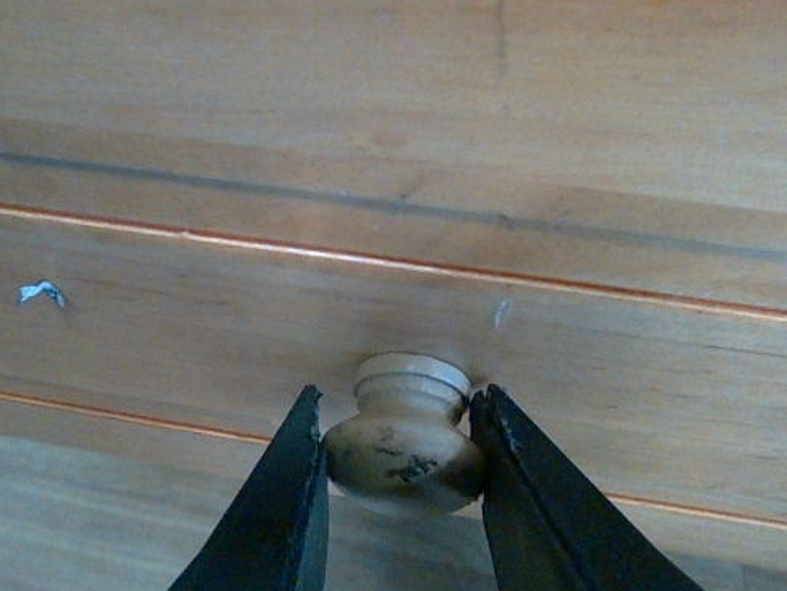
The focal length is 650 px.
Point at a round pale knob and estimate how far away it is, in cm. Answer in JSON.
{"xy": [400, 457], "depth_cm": 8.5}
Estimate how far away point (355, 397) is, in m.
0.105
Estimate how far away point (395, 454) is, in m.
0.085
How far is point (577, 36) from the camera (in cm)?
5.5
